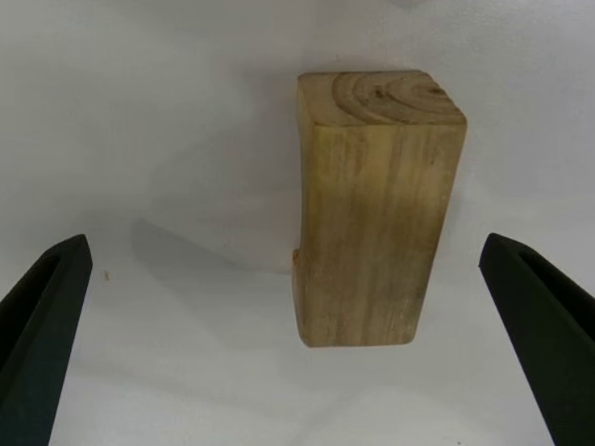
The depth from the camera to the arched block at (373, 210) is 11 centimeters.
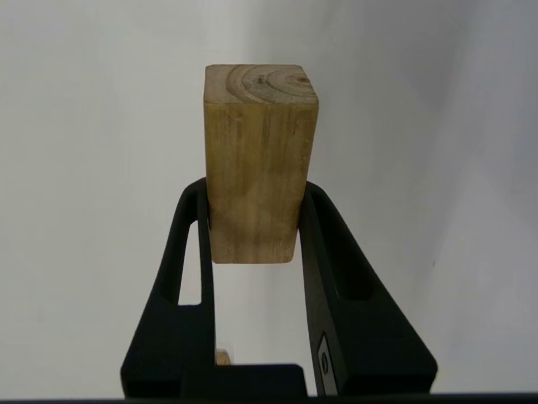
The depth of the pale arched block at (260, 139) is 10 centimeters.
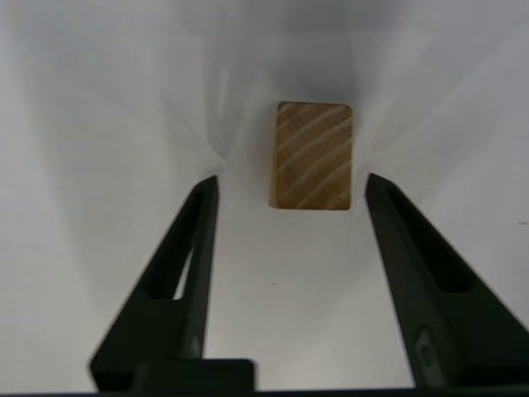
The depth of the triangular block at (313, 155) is 11 centimeters.
